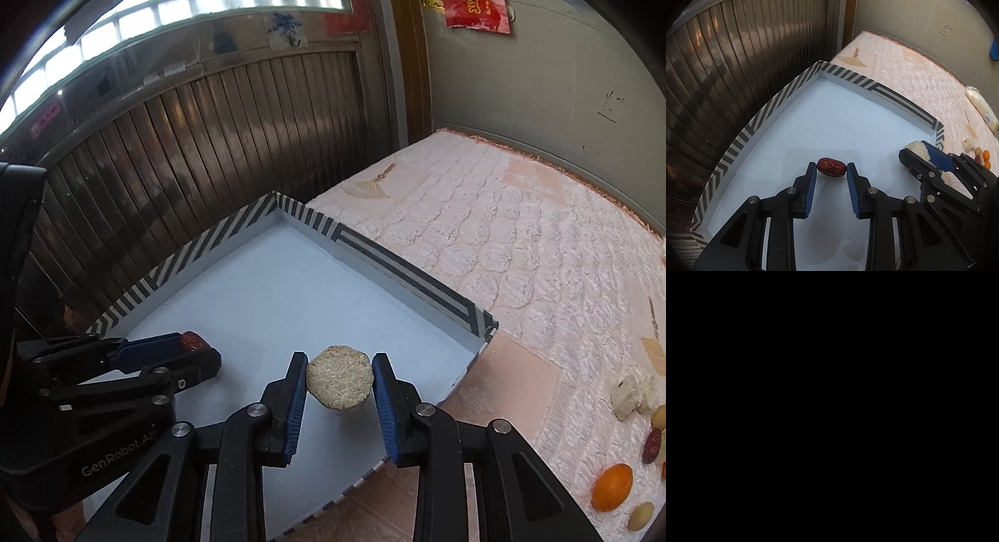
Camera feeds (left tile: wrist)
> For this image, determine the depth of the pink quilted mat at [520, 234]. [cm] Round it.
About 20 cm.
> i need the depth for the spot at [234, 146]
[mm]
About 306 mm.
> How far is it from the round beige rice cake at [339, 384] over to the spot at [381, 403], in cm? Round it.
About 2 cm.
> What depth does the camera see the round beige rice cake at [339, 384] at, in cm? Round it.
About 11 cm.
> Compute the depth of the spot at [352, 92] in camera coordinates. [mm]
About 398 mm.
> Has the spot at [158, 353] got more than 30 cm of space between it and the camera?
No.
